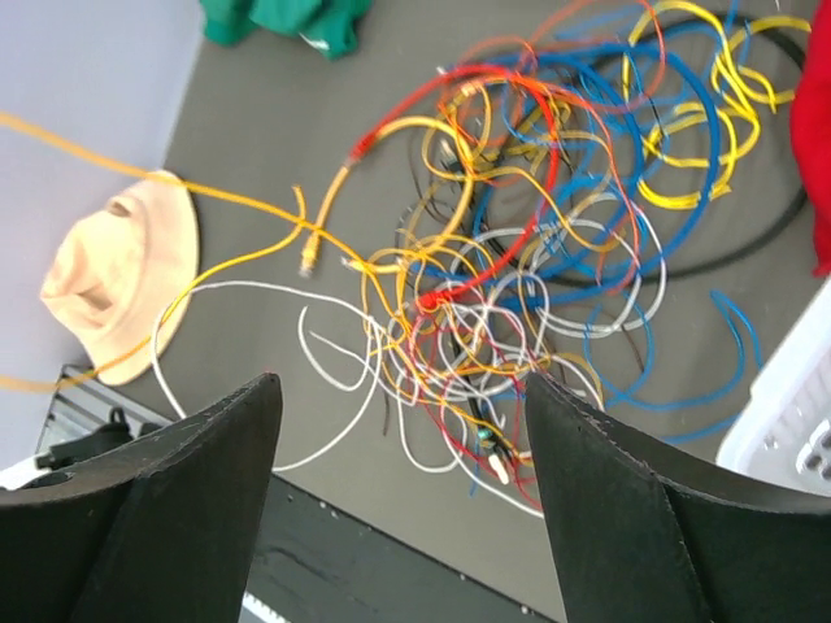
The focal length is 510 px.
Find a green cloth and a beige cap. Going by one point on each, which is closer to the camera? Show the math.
Green cloth: pixel (325, 22), depth ≈ 54.6 cm
Beige cap: pixel (125, 260), depth ≈ 63.2 cm
Depths: 54.6 < 63.2
Closer: green cloth
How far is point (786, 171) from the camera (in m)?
0.35
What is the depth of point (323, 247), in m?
0.54
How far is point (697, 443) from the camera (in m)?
0.35
